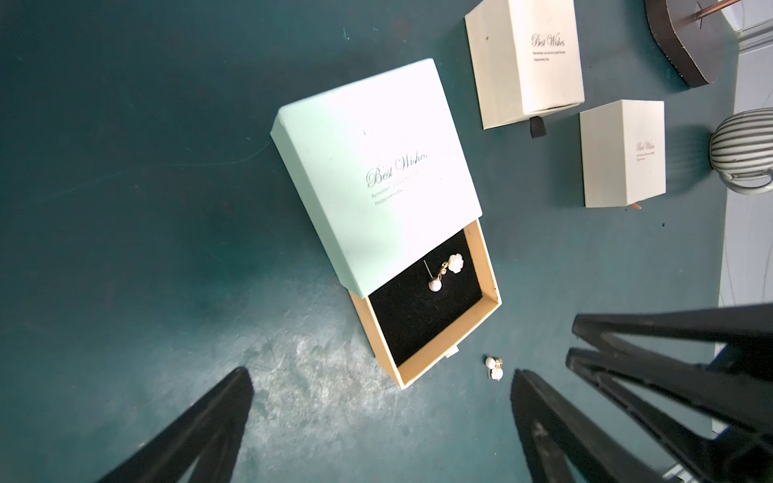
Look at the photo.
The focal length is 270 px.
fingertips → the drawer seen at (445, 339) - 9cm
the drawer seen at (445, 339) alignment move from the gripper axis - right by 4cm / down by 5cm
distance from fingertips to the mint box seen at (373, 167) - 9cm
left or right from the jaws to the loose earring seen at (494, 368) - right
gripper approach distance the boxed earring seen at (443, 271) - 9cm
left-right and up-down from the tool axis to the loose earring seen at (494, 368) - right by 9cm / down by 10cm
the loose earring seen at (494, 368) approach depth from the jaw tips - 9cm
